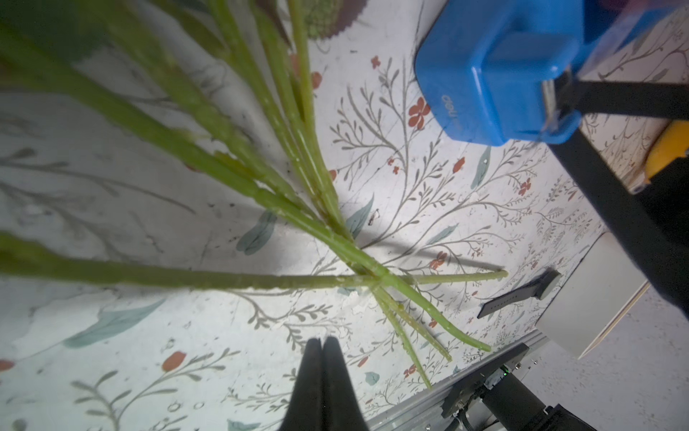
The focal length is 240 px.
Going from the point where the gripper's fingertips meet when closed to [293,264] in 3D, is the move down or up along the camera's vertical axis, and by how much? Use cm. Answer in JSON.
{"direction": "up", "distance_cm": 3.0}

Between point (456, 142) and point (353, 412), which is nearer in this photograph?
point (353, 412)

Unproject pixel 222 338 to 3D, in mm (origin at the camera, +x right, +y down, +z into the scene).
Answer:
(-46, 52, 107)

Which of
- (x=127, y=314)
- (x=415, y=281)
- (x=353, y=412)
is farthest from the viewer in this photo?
(x=415, y=281)

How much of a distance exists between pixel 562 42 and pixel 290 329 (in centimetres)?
14.3

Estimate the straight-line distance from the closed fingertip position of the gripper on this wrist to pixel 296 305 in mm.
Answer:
29

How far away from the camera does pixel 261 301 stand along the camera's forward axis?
0.352 feet

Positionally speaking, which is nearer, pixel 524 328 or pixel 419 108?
pixel 419 108

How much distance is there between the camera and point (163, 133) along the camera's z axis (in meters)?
0.07

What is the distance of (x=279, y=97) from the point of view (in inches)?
2.96

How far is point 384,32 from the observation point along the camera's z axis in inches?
3.23

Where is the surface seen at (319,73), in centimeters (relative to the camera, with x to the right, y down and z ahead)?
(-0.3, -4.2, 7.8)

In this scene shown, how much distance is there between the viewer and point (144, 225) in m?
0.07

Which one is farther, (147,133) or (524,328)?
(524,328)

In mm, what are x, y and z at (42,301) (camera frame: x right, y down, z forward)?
(-84, 25, 71)

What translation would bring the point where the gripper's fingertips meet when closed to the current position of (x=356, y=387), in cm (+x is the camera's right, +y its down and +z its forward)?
(2.3, 7.8, 9.5)

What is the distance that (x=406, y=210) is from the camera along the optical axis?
0.412 ft

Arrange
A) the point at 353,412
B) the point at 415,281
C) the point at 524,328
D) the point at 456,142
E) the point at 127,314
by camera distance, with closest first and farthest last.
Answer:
the point at 353,412 < the point at 127,314 < the point at 456,142 < the point at 415,281 < the point at 524,328

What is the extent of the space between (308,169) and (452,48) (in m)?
0.06

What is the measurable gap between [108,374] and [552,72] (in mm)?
175

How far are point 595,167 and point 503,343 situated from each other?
1.163 feet

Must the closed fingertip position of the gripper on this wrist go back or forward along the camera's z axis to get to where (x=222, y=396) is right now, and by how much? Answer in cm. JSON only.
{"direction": "forward", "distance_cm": 2.8}

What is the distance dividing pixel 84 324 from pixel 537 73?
15.9 cm

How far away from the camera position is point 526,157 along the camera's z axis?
0.16m

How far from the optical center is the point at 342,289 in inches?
5.08

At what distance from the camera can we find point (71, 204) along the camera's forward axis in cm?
6.4
